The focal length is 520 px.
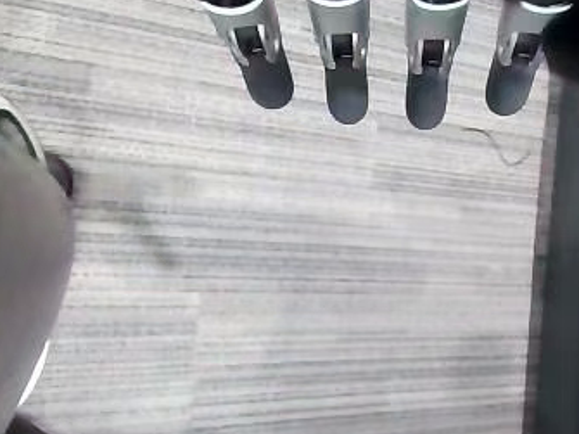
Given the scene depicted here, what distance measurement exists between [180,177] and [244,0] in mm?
509

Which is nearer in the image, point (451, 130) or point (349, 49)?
point (349, 49)

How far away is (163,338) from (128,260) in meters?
0.092

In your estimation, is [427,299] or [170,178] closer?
[170,178]

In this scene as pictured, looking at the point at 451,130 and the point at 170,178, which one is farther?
the point at 451,130

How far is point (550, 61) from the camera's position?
0.239 feet

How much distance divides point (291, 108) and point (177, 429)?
1.258 feet

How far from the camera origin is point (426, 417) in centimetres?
66.6

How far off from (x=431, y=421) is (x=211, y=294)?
32.9 centimetres

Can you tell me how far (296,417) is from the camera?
0.636 metres

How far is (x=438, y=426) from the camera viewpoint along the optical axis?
669mm

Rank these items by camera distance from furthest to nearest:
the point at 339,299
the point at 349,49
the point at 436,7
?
the point at 339,299 → the point at 349,49 → the point at 436,7

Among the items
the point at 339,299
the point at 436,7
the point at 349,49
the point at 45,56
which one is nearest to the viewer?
the point at 436,7

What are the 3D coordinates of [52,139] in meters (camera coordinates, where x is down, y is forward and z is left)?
(-0.075, 0.591, 0.225)

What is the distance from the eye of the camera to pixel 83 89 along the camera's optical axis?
0.595m

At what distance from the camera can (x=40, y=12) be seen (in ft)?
1.925

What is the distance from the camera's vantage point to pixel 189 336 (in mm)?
617

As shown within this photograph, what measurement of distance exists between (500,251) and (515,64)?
606mm

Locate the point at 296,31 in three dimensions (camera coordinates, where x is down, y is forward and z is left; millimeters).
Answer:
(-215, 637, -12)

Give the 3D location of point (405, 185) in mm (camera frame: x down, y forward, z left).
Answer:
(-41, 668, -150)

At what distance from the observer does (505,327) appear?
69.1cm

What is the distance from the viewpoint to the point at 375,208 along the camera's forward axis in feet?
2.171

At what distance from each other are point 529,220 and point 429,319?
0.677ft
